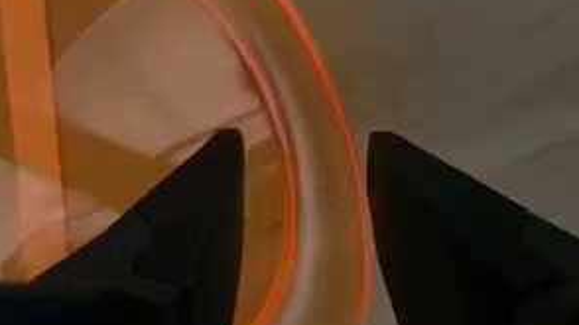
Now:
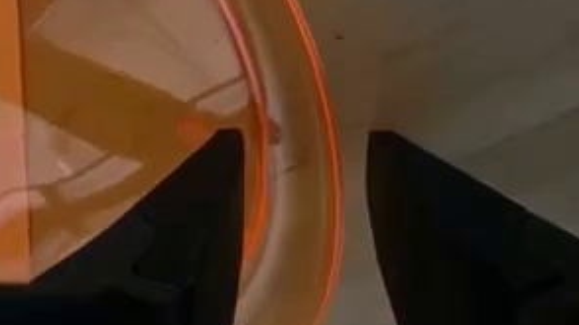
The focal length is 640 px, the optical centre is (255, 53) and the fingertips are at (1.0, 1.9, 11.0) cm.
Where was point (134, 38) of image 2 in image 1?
[162, 98]
